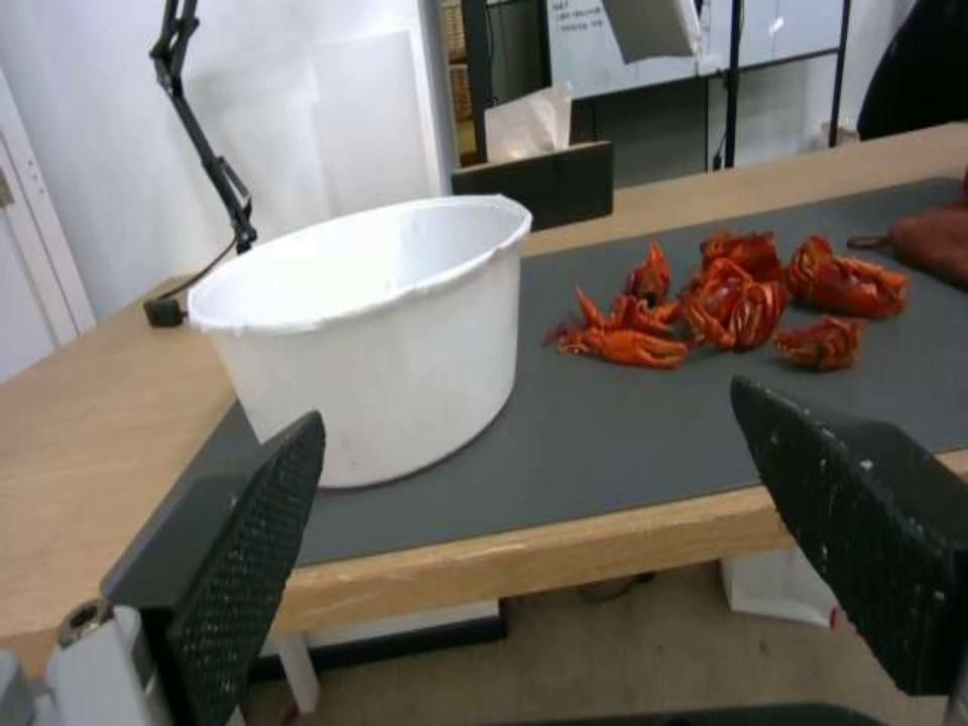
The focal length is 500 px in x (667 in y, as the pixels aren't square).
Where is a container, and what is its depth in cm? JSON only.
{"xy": [371, 319], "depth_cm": 26.9}
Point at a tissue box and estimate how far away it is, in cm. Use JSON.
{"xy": [566, 188], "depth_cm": 71.6}
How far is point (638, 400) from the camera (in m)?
0.333
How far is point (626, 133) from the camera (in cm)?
242.5
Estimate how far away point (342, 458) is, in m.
0.294
